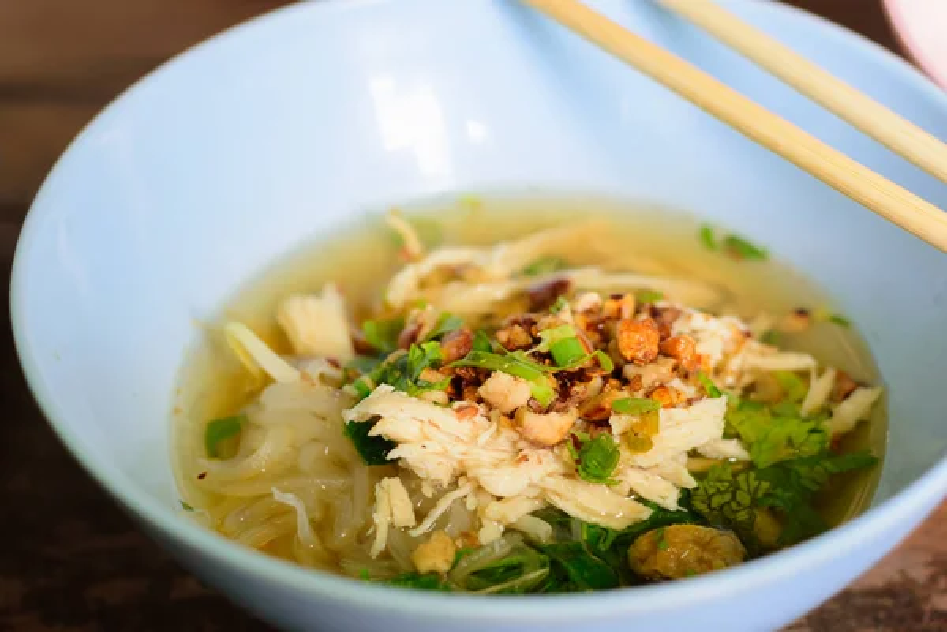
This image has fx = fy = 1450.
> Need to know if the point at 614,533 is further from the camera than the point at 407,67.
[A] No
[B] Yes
[A]
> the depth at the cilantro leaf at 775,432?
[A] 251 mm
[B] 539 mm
[A]
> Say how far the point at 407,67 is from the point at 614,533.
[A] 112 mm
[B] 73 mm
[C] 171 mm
[A]
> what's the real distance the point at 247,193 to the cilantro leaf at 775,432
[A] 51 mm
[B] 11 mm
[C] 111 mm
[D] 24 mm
[C]
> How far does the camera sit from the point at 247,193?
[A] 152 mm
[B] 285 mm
[B]
